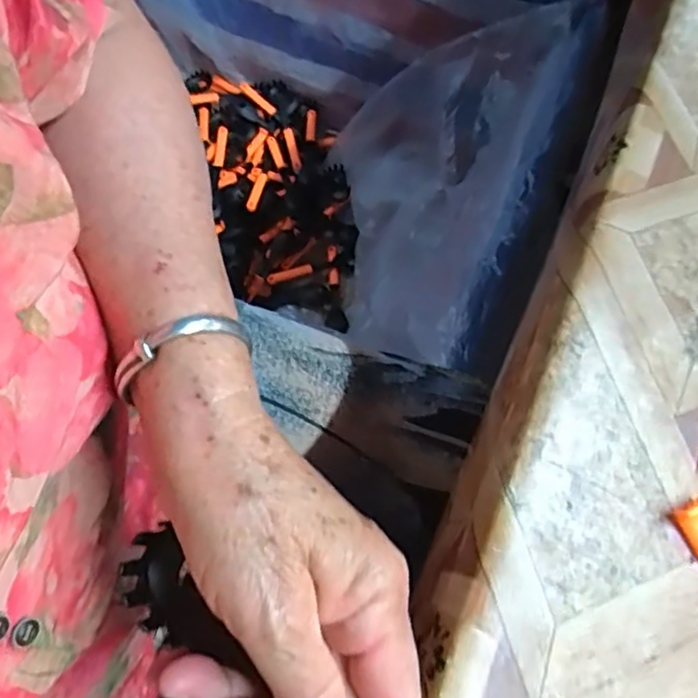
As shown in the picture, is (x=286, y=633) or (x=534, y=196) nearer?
(x=286, y=633)

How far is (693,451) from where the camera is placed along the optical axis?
27.6cm

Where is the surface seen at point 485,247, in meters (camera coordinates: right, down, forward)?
(0.139, -0.106, 0.635)

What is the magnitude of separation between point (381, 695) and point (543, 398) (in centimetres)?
12.9

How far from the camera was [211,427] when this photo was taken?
0.700ft

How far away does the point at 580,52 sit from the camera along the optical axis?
0.697 m

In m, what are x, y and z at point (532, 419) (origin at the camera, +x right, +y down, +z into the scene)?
(0.077, 0.029, 0.271)

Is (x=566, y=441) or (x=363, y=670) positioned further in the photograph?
(x=566, y=441)

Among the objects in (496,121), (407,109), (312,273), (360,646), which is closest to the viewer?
(360,646)

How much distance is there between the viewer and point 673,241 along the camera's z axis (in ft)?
1.003

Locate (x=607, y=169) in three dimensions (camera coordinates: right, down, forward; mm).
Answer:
(133, -94, 319)

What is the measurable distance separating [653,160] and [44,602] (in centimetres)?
34.7

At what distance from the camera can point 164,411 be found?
0.218 meters

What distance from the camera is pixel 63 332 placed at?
0.761 feet

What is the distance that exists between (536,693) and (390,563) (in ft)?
0.239

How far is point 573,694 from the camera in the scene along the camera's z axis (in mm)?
239

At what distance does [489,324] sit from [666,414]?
31.7 centimetres

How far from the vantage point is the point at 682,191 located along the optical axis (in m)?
0.315

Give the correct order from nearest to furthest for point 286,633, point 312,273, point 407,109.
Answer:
point 286,633 < point 407,109 < point 312,273

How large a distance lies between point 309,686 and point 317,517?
0.049 metres

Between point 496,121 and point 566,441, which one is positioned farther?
point 496,121

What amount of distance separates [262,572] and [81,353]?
10.8 centimetres

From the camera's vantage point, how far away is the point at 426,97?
881mm
